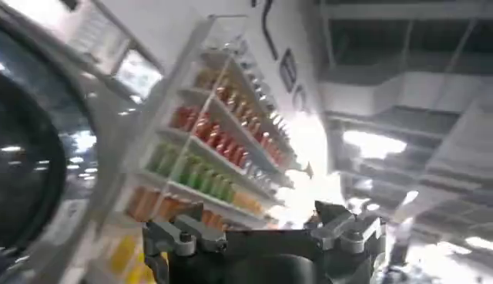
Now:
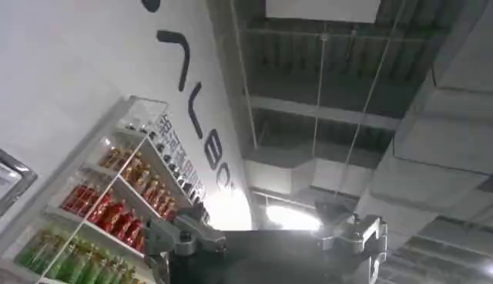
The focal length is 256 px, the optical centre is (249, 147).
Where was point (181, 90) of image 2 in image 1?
[254, 6]
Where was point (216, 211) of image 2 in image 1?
[294, 135]
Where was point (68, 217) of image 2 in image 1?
[178, 133]
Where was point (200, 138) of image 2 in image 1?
[275, 59]
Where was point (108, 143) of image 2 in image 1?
[196, 65]
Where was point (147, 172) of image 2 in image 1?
[235, 91]
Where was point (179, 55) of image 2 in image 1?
out of view
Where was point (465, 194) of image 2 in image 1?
out of view
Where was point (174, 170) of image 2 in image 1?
[257, 90]
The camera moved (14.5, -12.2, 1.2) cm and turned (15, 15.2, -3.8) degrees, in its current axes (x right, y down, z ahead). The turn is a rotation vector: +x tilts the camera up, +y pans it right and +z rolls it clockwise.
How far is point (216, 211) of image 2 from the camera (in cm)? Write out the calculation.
Match in image 1: (294, 135)
Lens distortion: small
Without the rotation = (294, 135) rotated by (-15, -15.2, 3.8) degrees = (224, 204)
Parallax in x = 224 − 216 = 8 px, too small to triangulate
Estimated depth ≈ 451.3 cm
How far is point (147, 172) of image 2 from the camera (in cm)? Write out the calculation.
Match in image 1: (235, 91)
Lens distortion: small
Without the rotation = (235, 91) rotated by (-15, -15.2, 3.8) degrees = (167, 155)
Parallax in x = 167 − 147 = 20 px
Pixels from centre = 167 − 249 = -82 px
Depth = (focal length × move right − pixels from centre × move ahead) / parallax = (256 × 14.5 − (-82) × 1.2) / 20 = (3712 − (-98.4)) / 20 = 3810.4 / 20 = 190.5 cm
